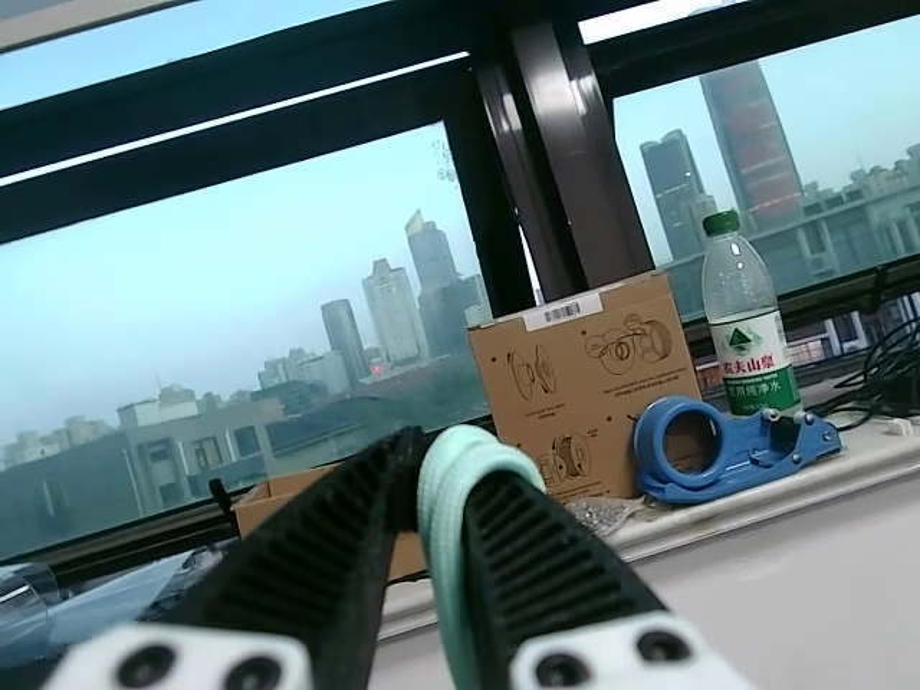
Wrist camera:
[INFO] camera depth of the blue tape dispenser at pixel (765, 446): 0.40 m
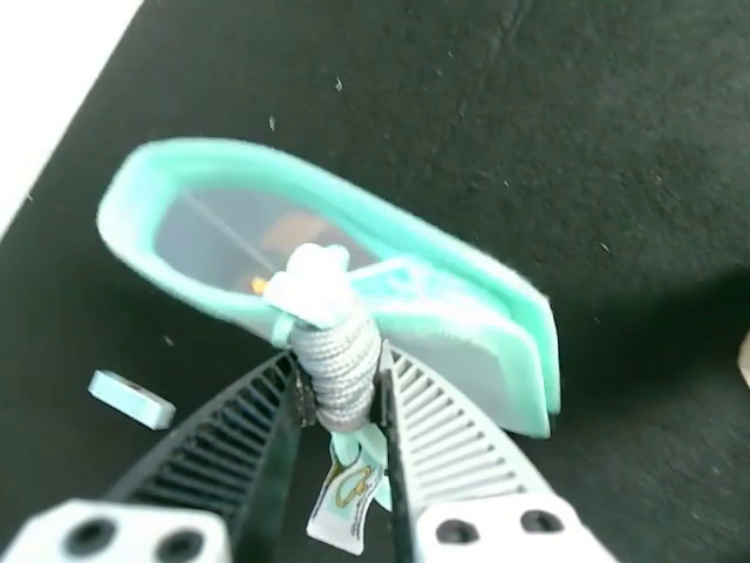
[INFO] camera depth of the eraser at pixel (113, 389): 0.38 m
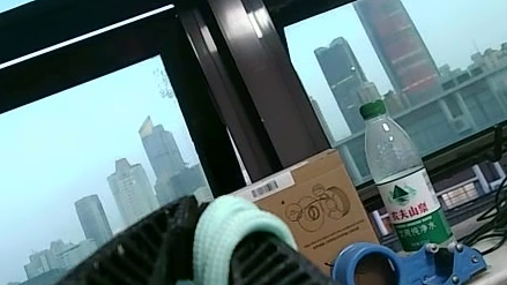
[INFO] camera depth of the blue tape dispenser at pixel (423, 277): 0.41 m
